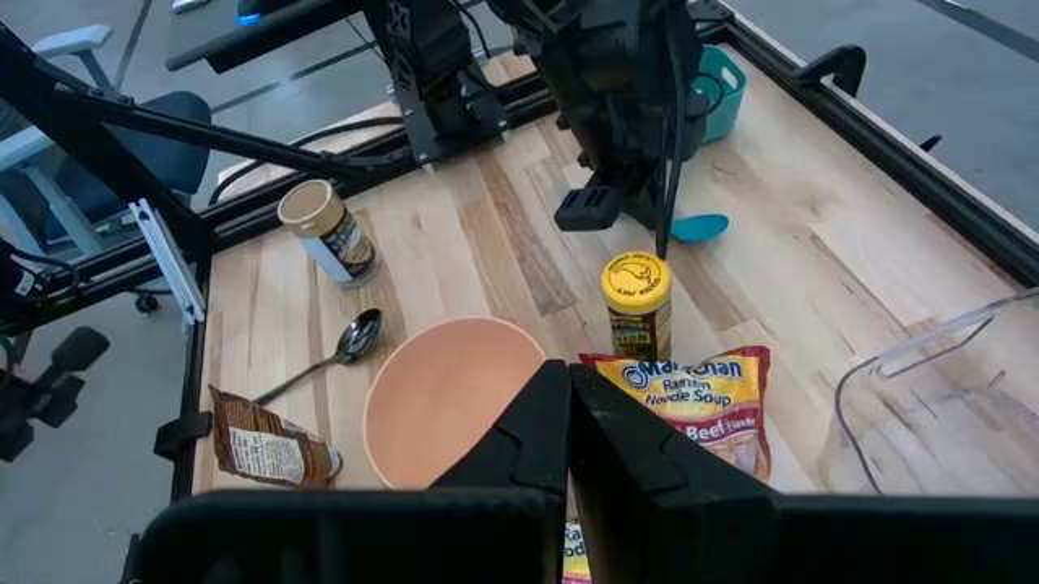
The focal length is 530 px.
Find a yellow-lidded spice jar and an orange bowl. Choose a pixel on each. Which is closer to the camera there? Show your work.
Yellow-lidded spice jar: at (637, 276), depth ~ 37.3 cm
Orange bowl: at (452, 375), depth ~ 45.5 cm
Depths: 37.3 < 45.5
Closer to the camera: yellow-lidded spice jar
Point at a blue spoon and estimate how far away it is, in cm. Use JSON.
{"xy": [694, 229], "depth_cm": 51.5}
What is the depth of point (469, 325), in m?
0.435
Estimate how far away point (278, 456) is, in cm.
40.7
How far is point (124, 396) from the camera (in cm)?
171.1
